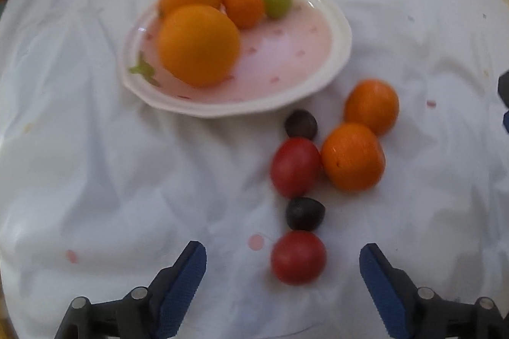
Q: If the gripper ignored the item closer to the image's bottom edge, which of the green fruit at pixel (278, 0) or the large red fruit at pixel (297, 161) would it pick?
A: the green fruit
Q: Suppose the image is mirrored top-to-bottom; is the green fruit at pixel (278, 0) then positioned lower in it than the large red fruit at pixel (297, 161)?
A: yes
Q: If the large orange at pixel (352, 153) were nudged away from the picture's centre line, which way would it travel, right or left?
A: right
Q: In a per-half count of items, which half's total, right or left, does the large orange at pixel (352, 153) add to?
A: right
